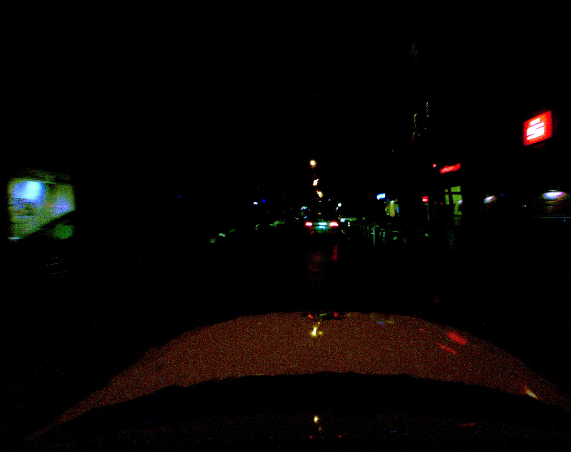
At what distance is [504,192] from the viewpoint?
9.50 m

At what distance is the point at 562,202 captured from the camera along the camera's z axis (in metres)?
9.75

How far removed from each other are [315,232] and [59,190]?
11521mm

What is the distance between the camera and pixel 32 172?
9455 millimetres

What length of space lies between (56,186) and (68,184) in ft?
1.25

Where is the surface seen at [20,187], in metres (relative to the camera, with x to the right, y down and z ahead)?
(-8.56, -1.30, 10.07)

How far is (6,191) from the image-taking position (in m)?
8.83

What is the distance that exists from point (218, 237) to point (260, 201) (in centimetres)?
2617

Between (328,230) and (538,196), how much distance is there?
10211 millimetres

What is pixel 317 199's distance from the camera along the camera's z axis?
644 inches

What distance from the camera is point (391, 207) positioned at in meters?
40.0

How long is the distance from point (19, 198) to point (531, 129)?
16.8 meters

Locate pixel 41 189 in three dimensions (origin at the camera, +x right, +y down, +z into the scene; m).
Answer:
(-8.47, -1.32, 10.74)

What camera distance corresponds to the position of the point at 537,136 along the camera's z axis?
7.62 m

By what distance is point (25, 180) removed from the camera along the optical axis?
10.0 meters

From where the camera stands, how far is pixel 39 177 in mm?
10722

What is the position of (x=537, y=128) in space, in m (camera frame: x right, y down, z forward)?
(8.14, -3.06, 7.58)
